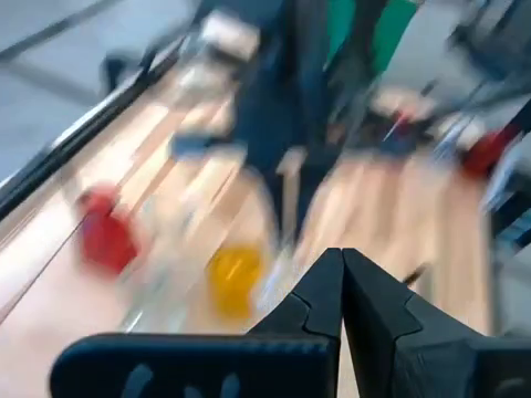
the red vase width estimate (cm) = 5.9
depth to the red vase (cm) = 38.7
